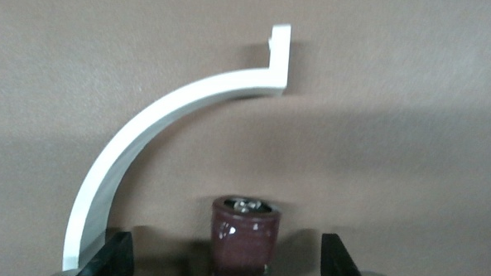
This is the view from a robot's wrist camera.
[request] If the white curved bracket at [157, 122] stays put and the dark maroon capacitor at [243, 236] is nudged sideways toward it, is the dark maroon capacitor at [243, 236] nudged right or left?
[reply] left
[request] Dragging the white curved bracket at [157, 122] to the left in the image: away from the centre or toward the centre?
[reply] away from the centre
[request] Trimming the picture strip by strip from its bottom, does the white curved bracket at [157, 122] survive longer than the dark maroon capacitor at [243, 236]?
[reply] yes
